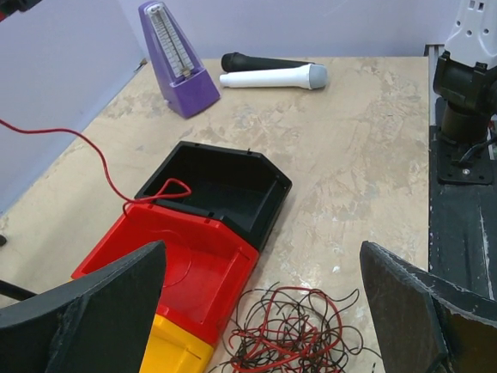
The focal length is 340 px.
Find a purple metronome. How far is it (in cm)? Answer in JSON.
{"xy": [187, 88], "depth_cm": 65.3}
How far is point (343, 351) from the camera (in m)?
0.35
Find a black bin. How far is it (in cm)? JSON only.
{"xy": [239, 189], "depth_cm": 53.4}
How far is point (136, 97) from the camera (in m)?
0.78
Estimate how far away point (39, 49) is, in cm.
65.7
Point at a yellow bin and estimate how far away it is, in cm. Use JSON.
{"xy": [166, 357], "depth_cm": 38.1}
